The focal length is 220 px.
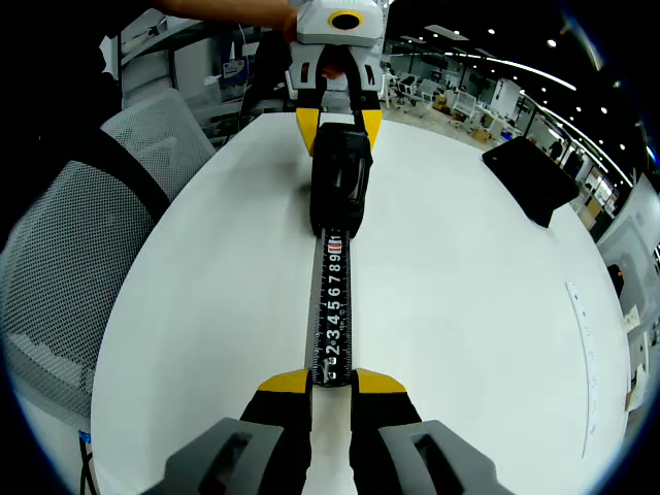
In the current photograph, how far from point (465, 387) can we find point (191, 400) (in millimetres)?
195

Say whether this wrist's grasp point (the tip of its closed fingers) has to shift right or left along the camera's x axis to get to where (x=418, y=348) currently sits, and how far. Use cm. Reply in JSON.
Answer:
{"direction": "right", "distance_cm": 5.7}

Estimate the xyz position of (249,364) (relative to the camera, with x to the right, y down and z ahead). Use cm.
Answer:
(-5.4, 6.7, 12.3)

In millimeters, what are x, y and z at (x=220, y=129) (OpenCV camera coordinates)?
(-771, -911, 1153)

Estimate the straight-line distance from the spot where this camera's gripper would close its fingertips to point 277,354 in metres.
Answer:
0.040

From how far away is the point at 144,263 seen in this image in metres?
0.155

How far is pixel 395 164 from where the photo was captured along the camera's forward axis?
0.931ft

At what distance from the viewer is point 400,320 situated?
5.94 inches

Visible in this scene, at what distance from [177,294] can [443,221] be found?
0.272m

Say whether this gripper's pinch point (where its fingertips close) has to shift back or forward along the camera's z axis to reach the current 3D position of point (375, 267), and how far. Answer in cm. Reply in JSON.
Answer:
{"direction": "forward", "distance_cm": 5.0}

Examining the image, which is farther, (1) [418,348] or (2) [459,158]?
(2) [459,158]

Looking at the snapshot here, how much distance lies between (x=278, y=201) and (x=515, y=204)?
1.295 feet

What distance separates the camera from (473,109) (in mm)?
2677

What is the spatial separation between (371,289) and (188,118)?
37.0 cm

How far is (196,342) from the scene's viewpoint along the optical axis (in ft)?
0.411

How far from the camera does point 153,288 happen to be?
14.3 cm

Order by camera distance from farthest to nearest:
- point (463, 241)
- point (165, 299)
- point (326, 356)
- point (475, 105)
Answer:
point (475, 105), point (463, 241), point (165, 299), point (326, 356)

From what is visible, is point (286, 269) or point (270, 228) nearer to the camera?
point (286, 269)

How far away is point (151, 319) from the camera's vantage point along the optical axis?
5.02 inches

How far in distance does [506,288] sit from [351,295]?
171 millimetres

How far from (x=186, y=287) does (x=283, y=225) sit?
10.2 centimetres

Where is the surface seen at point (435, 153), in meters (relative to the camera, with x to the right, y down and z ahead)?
(0.193, -0.204, 0.340)

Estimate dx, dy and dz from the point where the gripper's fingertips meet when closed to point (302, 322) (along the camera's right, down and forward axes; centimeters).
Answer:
(-2.4, -2.1, 1.9)

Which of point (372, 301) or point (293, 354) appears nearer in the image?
point (293, 354)

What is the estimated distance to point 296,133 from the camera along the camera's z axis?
1.110ft

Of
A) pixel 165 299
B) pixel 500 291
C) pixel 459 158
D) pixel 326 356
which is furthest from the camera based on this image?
pixel 459 158

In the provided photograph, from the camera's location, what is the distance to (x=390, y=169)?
271 millimetres
